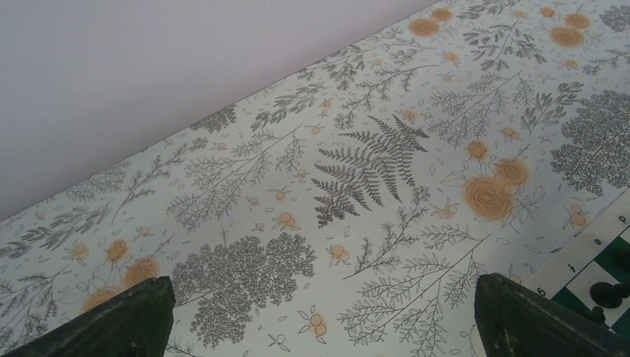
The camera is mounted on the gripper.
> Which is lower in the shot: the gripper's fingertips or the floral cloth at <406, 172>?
the gripper's fingertips
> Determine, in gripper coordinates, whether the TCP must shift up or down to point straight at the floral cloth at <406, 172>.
down
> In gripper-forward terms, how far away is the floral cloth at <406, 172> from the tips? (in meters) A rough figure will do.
0.23 m
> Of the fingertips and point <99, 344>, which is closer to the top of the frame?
the fingertips
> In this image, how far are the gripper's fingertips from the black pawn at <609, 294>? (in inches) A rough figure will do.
11 in
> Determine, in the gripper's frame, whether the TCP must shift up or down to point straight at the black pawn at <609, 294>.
down
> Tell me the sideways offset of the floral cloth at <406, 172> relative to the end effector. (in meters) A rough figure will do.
0.09 m right
